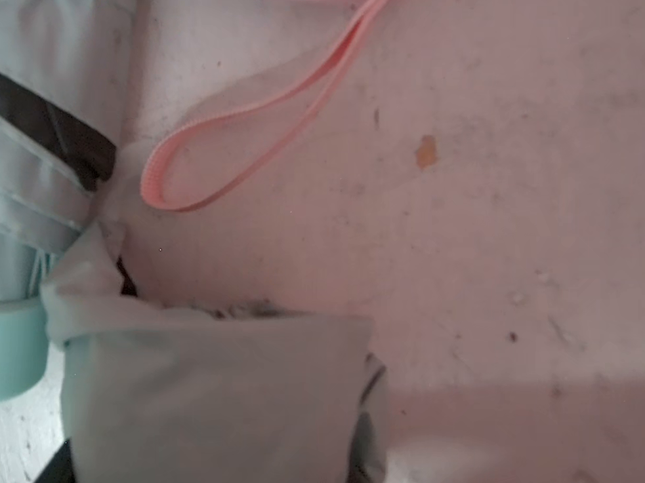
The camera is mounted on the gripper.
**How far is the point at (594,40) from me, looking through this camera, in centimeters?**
10.6

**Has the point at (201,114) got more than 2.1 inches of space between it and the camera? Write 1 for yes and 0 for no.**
1

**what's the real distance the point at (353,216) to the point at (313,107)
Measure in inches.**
1.1

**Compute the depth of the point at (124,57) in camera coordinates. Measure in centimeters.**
9.0

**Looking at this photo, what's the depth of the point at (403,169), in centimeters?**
10.8

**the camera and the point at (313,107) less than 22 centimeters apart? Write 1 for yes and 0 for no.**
1

